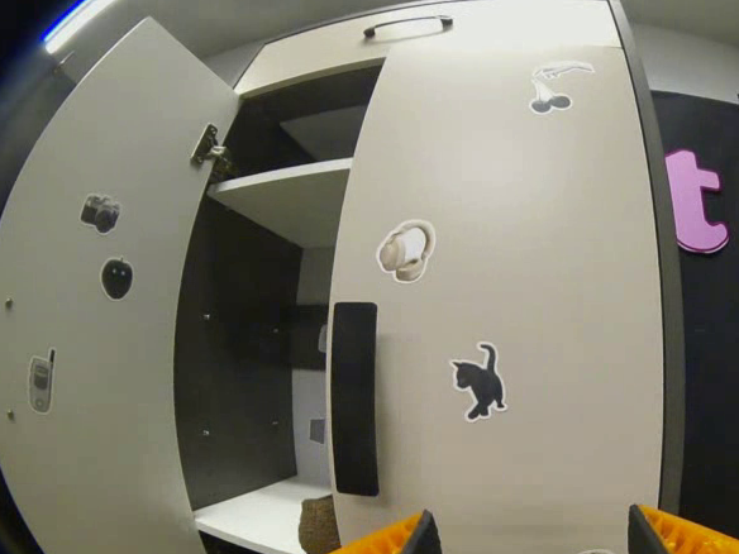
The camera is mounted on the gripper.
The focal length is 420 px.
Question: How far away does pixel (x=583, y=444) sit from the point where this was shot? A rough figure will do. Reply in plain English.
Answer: It's 22 centimeters away.

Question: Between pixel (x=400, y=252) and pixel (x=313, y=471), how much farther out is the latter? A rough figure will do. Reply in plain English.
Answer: By about 36 centimeters.

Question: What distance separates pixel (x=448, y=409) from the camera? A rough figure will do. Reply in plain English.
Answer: It's 27 centimeters away.

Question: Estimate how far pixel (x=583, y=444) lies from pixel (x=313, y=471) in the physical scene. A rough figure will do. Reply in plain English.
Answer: Approximately 58 centimeters.

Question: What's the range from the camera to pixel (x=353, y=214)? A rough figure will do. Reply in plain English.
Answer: That's 35 centimeters.

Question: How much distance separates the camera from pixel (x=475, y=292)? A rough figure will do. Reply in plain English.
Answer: About 28 centimeters.

